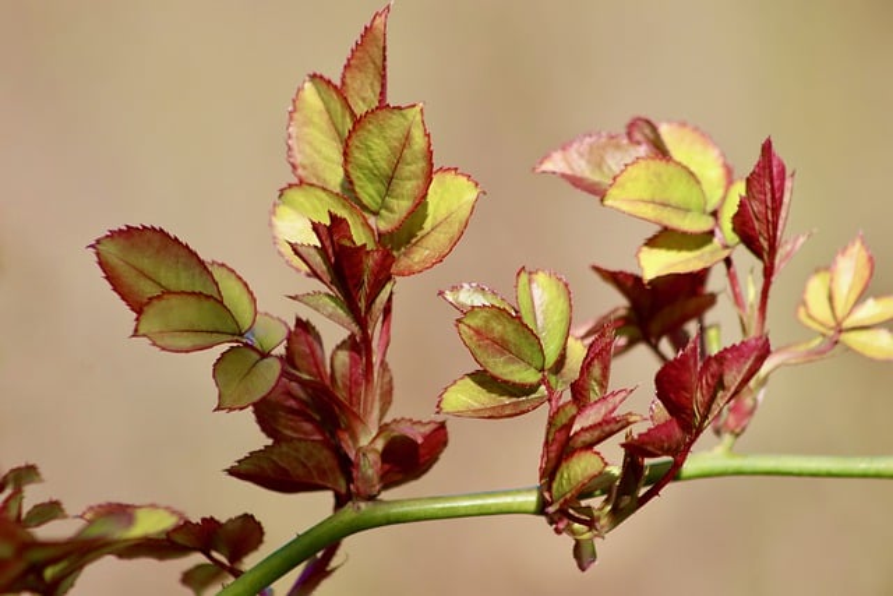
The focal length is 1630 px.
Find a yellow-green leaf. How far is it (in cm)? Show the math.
Position in the image: (389, 162)
Edge pixels: (387, 231), (392, 106)
Size in pixels = √((392 - 387)² + (231 - 106)²) = 125 px
True size ≈ 2.1 cm
Distance from the camera = focal length × true size / size in pixels = 1630 × 2.1 / 125 = 27.4 cm
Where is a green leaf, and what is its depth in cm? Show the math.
Position in the image: (151, 265)
Edge pixels: (89, 246), (214, 281)
Size in pixels = √((214 - 89)² + (281 - 246)²) = 130 px
True size ≈ 2.1 cm
Distance from the camera = focal length × true size / size in pixels = 1630 × 2.1 / 130 = 26.3 cm
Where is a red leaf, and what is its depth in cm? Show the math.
Position in the image: (763, 207)
Edge pixels: (769, 275), (770, 138)
Size in pixels = √((770 - 769)² + (275 - 138)²) = 137 px
True size ≈ 2.6 cm
Distance from the camera = focal length × true size / size in pixels = 1630 × 2.6 / 137 = 30.9 cm
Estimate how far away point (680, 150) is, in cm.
34.1
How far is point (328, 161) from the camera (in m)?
0.290
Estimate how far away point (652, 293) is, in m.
0.346
